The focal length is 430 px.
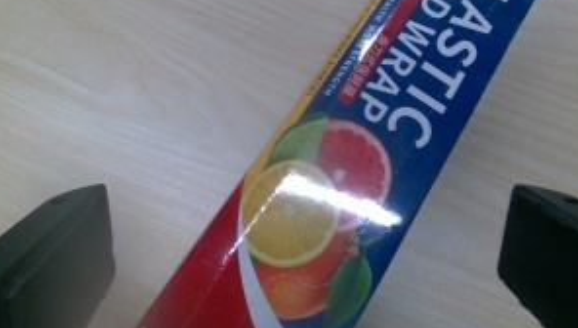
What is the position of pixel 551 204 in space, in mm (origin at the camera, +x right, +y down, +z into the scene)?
(52, 8, 86)

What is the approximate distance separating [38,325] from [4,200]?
0.139 m

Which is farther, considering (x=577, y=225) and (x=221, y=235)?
(x=221, y=235)

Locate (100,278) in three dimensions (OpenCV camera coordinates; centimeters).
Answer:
(-3.9, 2.4, 8.6)

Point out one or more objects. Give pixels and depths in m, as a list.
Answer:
- box (323, 213): 0.111 m

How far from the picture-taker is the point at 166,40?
0.668ft

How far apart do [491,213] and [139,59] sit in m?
0.173

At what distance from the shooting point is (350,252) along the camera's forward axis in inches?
4.30

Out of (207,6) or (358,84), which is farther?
(207,6)

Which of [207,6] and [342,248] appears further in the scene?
[207,6]

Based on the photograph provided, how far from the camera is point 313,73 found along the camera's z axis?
202 mm

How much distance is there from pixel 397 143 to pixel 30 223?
0.293ft

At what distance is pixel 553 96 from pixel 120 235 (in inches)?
8.07

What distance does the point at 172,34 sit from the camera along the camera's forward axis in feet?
0.672

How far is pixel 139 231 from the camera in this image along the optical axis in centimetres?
17.4

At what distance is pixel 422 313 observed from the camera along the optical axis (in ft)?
0.557

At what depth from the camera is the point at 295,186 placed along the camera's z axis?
4.43 inches

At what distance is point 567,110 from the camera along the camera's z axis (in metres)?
0.202
